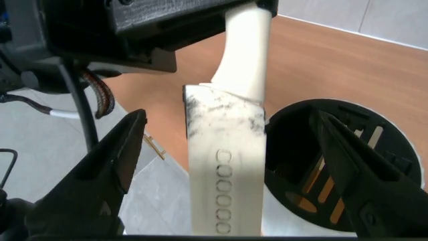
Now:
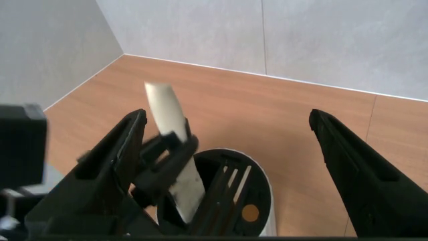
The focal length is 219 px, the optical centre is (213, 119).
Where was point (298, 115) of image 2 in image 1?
[397, 85]
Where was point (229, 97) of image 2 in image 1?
[306, 53]
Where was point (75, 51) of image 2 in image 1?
out of view
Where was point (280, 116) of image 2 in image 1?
[372, 83]
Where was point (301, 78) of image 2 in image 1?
[411, 39]
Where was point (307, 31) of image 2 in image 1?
out of view
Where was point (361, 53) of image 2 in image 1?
out of view
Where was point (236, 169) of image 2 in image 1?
[357, 128]
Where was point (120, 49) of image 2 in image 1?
out of view
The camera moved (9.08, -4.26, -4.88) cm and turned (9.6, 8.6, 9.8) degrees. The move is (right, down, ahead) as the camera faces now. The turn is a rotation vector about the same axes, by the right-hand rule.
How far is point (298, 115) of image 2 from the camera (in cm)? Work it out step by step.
In image 1: (397, 85)
Lens distortion: small
Corrected for the turn = (397, 85) rotated by (-9.6, -8.6, -9.8) degrees = (340, 99)
Shift in x = 340 - 298 = 42 px
Pixels from centre = 340 - 213 = 127 px
Depth = (focal length × move right - pixels from centre × move ahead) / shift = (219 × 9.08 - 127 × (-4.88)) / 42 = (1988.52 - (-619.76)) / 42 = 2608.28 / 42 = 62.1 cm
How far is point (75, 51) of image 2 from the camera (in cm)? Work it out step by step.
In image 1: out of view, so can't triangulate
Depth by eye ≈ 91.5 cm
